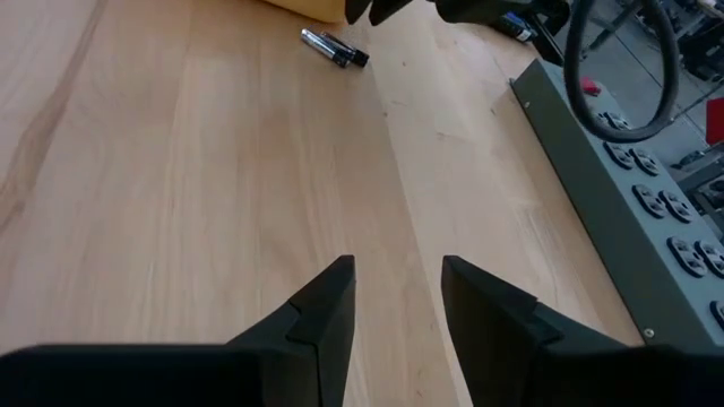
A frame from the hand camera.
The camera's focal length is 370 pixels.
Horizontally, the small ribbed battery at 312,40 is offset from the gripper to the left.
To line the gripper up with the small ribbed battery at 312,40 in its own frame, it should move 52 millimeters to the left and 77 millimeters up.
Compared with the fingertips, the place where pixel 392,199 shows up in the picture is higher.
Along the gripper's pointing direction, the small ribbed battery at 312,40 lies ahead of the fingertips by 222 millimeters.
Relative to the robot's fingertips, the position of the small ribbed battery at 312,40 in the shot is higher.
